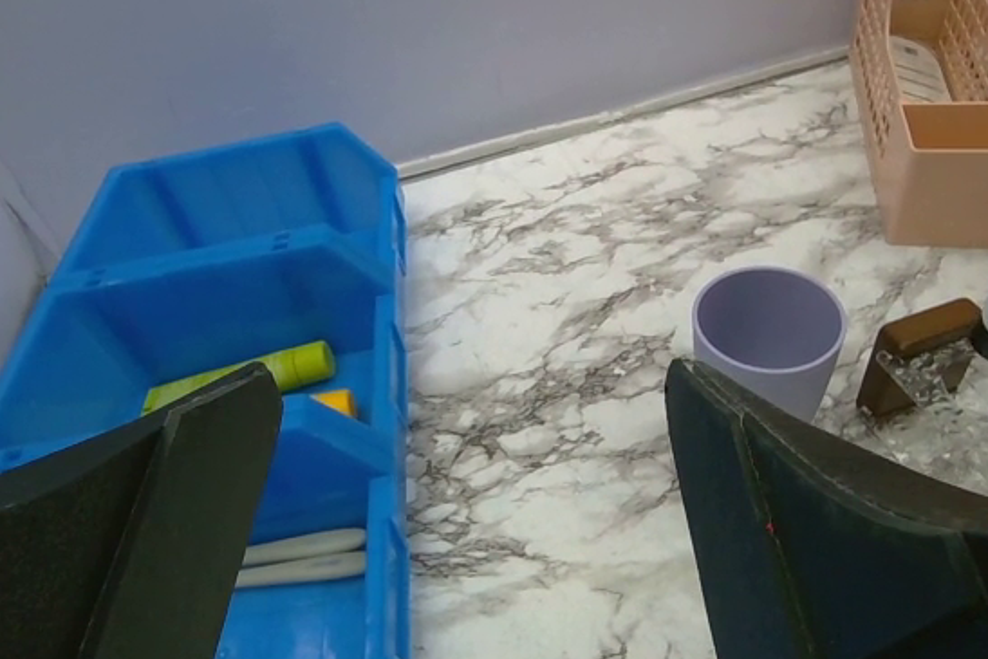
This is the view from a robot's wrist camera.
<question>Were the lilac cup and the green tube swapped, would the camera then see the lilac cup to the right or left of the green tube?</question>
<answer>left</answer>
<question>Sweeping a vertical line from the image's left edge toward its right, would it reach the green tube before the lilac cup?</question>
<answer>yes</answer>
<question>Pushing the blue bin at pixel (x=143, y=313) from its left side in the image, would it travel toward the edge or the middle of the photo?</question>
<answer>the middle</answer>
